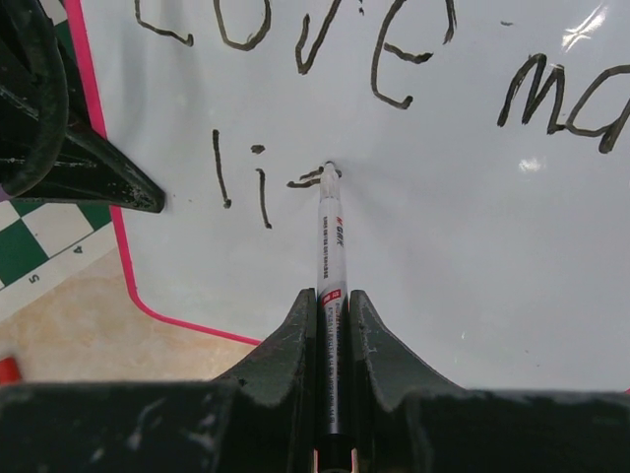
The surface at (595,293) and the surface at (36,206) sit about 38.2 cm from each other.
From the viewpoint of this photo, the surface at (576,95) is 15.5 cm away.
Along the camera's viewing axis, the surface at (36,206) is 33.3 cm out.
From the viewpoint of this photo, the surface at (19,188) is 18.0 cm away.
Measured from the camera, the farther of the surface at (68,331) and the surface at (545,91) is the surface at (68,331).
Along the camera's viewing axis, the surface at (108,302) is 33.3 cm out.
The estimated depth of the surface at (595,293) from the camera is 22.1 cm.
